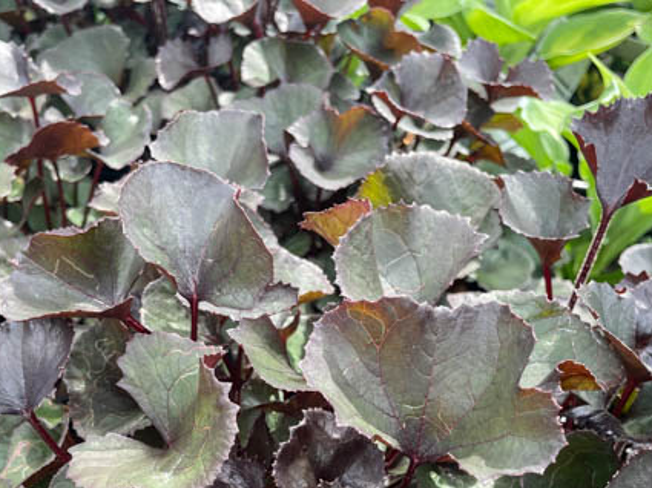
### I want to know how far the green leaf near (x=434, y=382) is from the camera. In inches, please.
22.1 inches.

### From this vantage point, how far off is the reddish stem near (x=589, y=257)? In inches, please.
26.6 inches.

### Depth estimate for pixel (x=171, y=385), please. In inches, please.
22.8 inches.

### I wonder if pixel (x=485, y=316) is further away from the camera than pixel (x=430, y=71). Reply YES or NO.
NO.

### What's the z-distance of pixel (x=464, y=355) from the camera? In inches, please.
22.0 inches.

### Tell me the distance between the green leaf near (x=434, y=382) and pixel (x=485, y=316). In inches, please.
1.4 inches.

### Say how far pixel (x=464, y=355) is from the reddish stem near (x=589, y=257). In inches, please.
6.0 inches.

